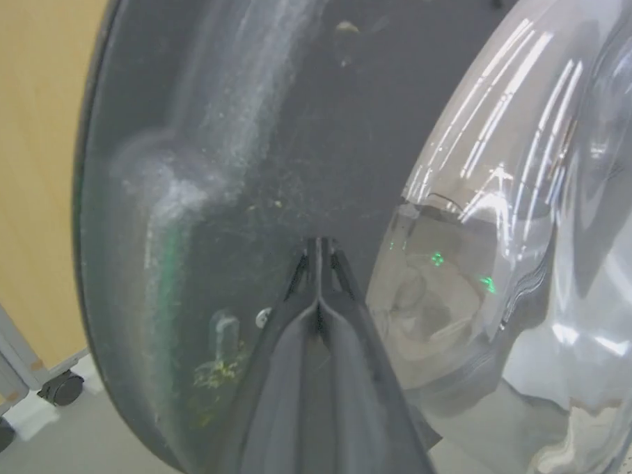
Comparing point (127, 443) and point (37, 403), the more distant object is point (37, 403).
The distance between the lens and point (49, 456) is 0.604 m.
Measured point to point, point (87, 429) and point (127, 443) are 0.106 m apart.
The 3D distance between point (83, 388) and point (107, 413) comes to 0.097 m.
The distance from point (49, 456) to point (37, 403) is 0.157 m.
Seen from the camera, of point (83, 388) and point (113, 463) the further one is point (83, 388).
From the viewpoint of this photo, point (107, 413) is 0.663 m away.
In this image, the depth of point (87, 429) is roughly 0.643 m.
